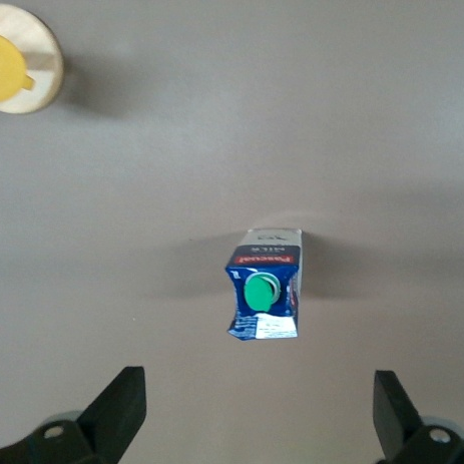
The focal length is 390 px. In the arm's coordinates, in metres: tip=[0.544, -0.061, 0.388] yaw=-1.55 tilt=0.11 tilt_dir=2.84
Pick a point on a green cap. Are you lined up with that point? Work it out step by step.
Green cap: at (263, 286)
Going straight down, the gripper lands at: (281, 268)
Offset right in the image ≈ -0.016 m
Offset up in the image ≈ -0.012 m
Image right, in the arm's axes = (cos(yaw), sin(yaw)) = (cos(-1.55), sin(-1.55)) = (0.021, -1.000)
Image up, in the arm's axes = (-sin(yaw), cos(yaw)) = (1.000, 0.021)
Move = offset right · image right + offset up · image up = -0.016 · (0.021, -1.000) + (-0.012) · (1.000, 0.021) = (-0.012, 0.016) m
Goal = tip + move = (0.544, -0.061) + (-0.012, 0.016) = (0.532, -0.045) m
Length of the move = √((-0.012)² + 0.016²) = 0.02000 m
Lined up (within 0.02 m)? 0.02000 ≥ 0.02, so no
